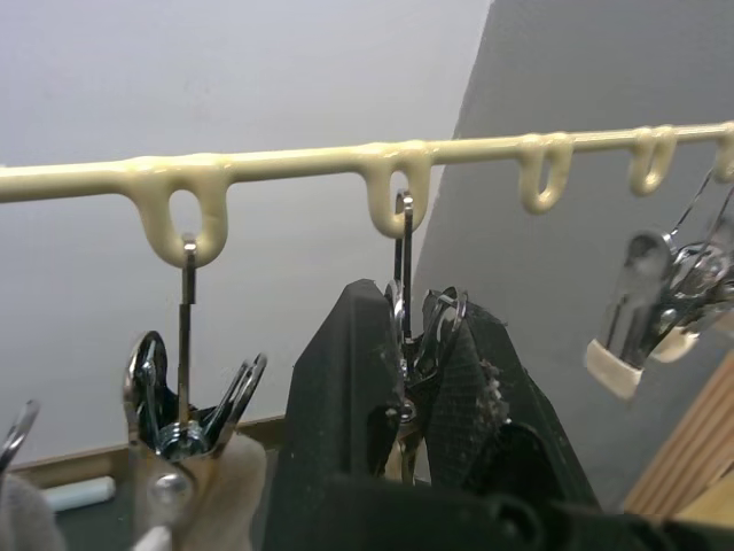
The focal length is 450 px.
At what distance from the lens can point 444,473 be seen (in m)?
0.07

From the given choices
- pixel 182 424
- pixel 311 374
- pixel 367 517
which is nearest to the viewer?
pixel 367 517

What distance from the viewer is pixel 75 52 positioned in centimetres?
59.9

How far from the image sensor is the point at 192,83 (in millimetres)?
677

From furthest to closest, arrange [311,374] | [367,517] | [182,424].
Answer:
[182,424] > [311,374] > [367,517]

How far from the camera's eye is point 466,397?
0.07 meters

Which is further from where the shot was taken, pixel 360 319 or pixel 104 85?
pixel 104 85

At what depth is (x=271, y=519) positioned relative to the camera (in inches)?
2.47

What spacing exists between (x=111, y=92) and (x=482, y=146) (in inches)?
27.09

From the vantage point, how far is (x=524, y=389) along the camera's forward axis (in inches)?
2.71

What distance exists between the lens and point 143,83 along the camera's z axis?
650 millimetres

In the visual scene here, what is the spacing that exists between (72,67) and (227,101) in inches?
8.15

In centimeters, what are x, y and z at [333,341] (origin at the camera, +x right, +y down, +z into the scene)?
(-0.6, 1.2, 7.6)

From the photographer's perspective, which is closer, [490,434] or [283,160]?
[490,434]

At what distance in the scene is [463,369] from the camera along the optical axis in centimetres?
7.6

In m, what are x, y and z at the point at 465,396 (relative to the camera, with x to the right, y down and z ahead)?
(0.016, 0.020, 0.073)

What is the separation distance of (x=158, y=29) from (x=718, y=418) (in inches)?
31.95

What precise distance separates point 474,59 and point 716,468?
30.16 inches

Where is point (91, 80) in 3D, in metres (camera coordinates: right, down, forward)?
(-0.383, -0.263, 0.620)

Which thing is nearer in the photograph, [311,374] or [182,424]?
[311,374]

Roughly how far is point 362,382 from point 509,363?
0.081 ft

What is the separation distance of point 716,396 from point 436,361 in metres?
0.47

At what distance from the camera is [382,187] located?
0.10 metres
